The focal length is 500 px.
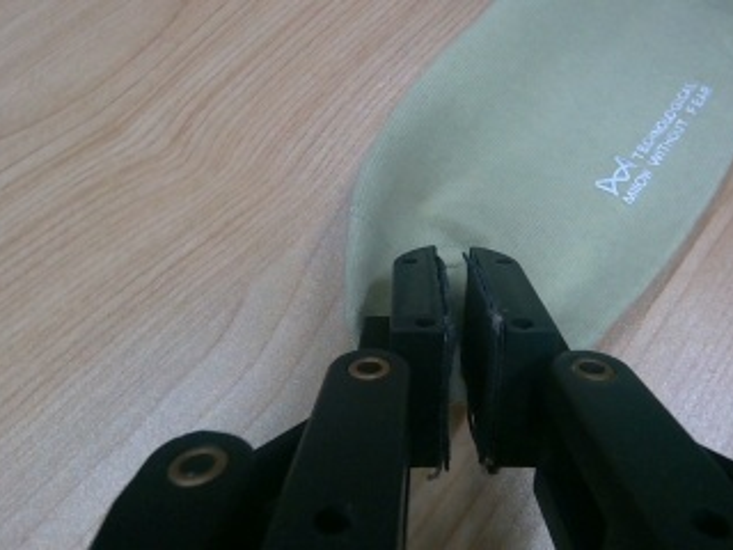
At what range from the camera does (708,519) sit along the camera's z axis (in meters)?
0.046

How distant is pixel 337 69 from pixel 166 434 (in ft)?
0.346

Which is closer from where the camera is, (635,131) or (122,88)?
(635,131)

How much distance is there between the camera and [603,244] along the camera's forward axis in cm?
10.0

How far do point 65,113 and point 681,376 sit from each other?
17.3 cm

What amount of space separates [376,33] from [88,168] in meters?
0.090

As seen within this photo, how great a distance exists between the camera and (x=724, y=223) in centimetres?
11.5

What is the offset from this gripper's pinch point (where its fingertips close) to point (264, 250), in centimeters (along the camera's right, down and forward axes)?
(-4.4, -1.2, 1.2)

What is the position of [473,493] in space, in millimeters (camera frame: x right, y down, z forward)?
(21, 44, 97)

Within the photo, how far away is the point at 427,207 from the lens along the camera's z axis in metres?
0.110

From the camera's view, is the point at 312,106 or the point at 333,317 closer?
the point at 333,317

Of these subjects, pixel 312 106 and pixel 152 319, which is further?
pixel 312 106

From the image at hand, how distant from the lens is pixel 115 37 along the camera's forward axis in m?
0.156

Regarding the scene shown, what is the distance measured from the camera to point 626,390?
0.063 meters

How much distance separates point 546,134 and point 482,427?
0.073 meters

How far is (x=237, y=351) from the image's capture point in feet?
0.372

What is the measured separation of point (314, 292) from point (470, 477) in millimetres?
53

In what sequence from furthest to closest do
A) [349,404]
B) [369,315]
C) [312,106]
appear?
[312,106] > [369,315] > [349,404]

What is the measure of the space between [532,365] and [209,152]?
0.338ft

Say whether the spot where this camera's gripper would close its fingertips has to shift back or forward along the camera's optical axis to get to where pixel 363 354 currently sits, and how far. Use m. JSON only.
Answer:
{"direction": "back", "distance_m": 0.038}

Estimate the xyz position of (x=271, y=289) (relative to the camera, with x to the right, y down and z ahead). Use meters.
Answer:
(-0.022, 0.004, 0.119)

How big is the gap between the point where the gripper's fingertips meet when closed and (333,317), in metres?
0.027

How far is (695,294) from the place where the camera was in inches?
4.29

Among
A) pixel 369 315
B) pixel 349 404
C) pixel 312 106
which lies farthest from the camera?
pixel 312 106

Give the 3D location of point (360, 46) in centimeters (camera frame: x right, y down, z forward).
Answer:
(-0.1, -6.8, 14.7)

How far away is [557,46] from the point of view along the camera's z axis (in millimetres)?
127

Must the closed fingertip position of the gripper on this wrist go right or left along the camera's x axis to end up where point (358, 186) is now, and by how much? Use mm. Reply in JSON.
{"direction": "left", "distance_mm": 21}
